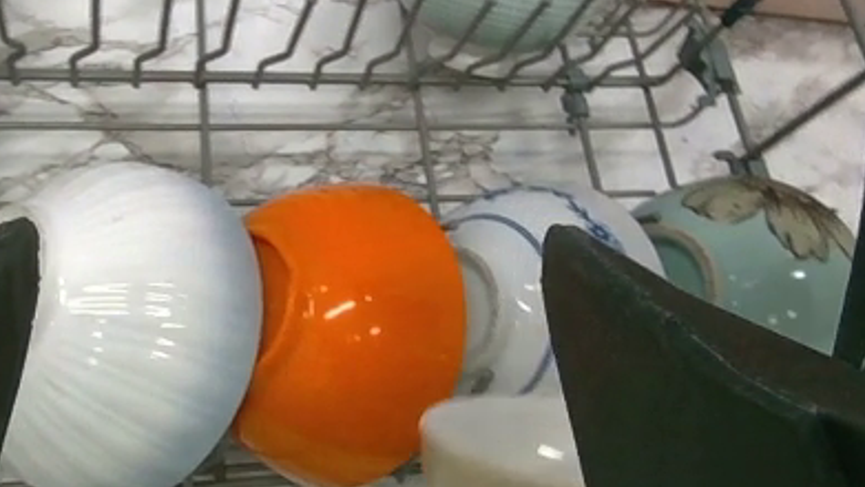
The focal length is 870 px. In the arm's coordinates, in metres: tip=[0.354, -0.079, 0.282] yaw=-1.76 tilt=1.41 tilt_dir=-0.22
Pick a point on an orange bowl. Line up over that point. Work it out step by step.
Orange bowl: at (355, 324)
Spot straight below the gripper: (216, 431)
Error right in the image ≈ 0.044 m
Error up in the image ≈ 0.036 m
Image right, in the arm's axes = (cos(yaw), sin(yaw)) = (cos(-1.76), sin(-1.76)) = (-0.188, -0.982)
Image up, in the arm's axes = (-sin(yaw), cos(yaw)) = (0.982, -0.188)
Move = error right × image right + error up × image up = 0.044 × (-0.188, -0.982) + 0.036 × (0.982, -0.188) = (0.027, -0.050) m
Goal = tip + move = (0.354, -0.079) + (0.027, -0.050) = (0.381, -0.129) m
Distance to move = √(0.027² + (-0.050)²) = 0.057 m
Lined up before moving (within 0.02 m)? 0.057 ≥ 0.02, so no
